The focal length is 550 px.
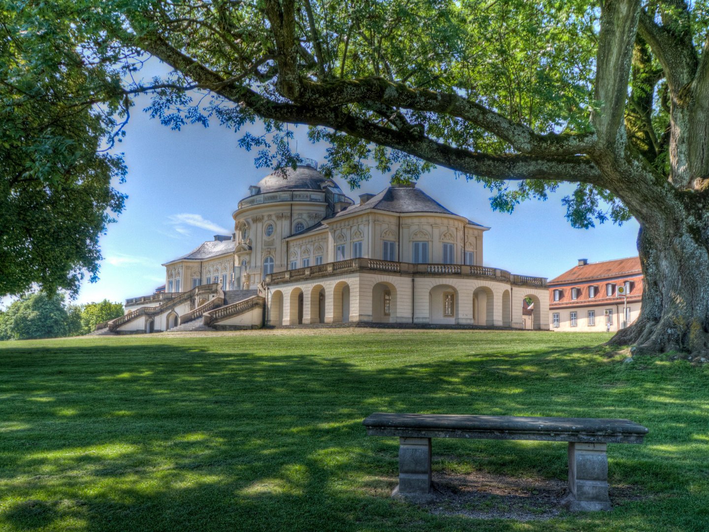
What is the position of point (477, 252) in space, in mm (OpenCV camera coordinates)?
(10575, -1164, 47358)

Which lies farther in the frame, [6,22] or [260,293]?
[260,293]

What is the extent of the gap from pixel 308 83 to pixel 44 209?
1175 cm

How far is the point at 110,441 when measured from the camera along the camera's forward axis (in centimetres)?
683

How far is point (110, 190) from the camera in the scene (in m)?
20.9

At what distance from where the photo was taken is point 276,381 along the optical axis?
12042 mm

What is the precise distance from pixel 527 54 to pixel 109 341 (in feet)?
80.4

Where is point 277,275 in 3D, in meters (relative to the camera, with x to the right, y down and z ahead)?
(-6.32, 0.74, 45.54)

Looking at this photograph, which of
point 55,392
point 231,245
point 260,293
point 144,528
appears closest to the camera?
point 144,528

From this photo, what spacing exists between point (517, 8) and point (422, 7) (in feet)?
8.12

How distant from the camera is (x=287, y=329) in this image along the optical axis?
3743 cm

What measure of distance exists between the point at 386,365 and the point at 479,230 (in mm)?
34351

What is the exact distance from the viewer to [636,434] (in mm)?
4437

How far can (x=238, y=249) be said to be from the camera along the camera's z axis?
55.6 meters

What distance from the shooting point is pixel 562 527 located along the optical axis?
13.8 feet

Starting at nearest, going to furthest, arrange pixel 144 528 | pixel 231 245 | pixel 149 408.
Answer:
pixel 144 528 → pixel 149 408 → pixel 231 245

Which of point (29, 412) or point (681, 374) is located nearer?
point (29, 412)

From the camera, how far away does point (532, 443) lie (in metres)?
6.84

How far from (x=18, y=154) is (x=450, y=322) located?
31.1 metres

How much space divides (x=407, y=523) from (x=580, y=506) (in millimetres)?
1494

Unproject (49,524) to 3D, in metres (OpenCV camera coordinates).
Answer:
(-2.35, 1.99, 4.29)

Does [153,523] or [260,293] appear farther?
[260,293]

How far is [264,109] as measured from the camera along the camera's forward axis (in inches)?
448
